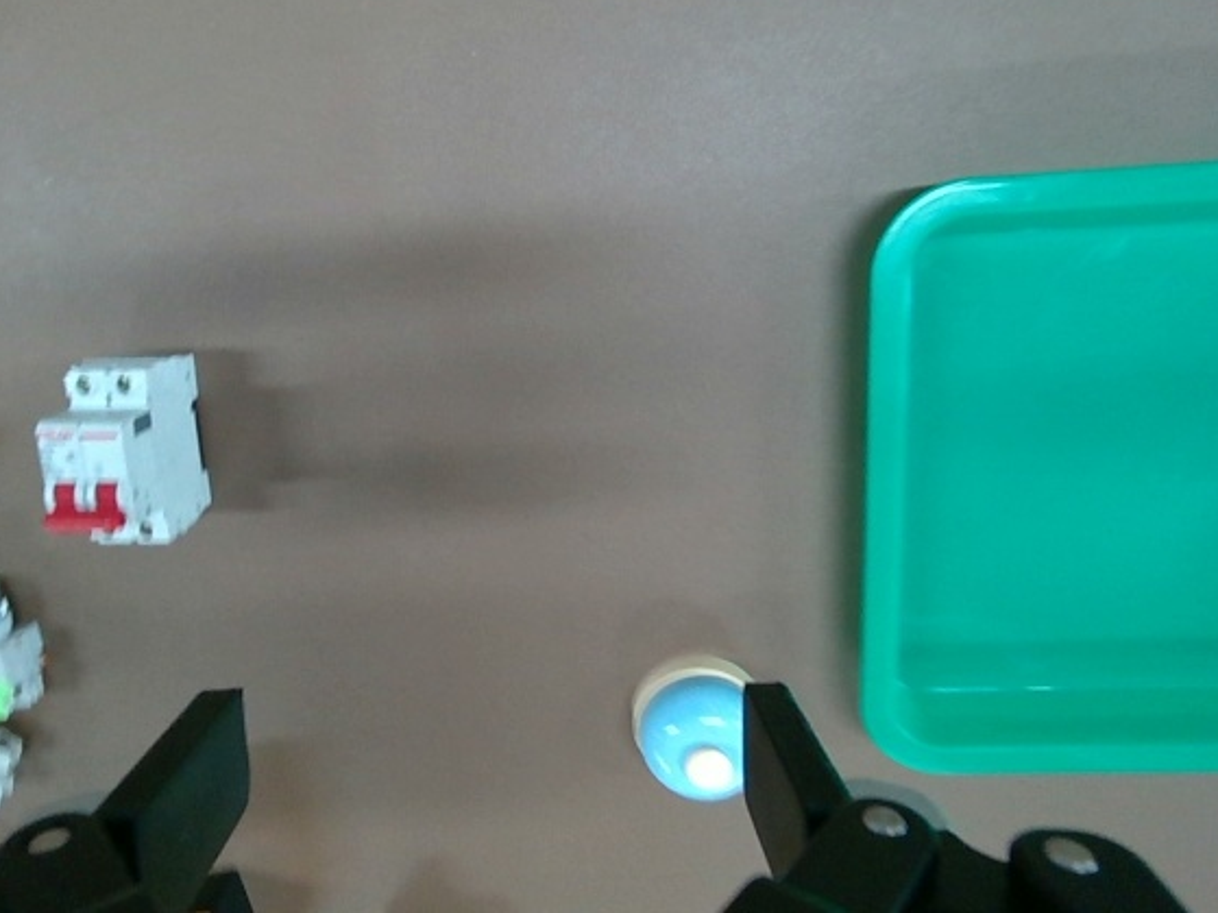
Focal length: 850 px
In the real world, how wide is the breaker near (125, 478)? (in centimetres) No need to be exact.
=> 7cm
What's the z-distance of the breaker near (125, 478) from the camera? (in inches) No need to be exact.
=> 13in
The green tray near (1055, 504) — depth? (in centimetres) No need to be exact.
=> 38cm
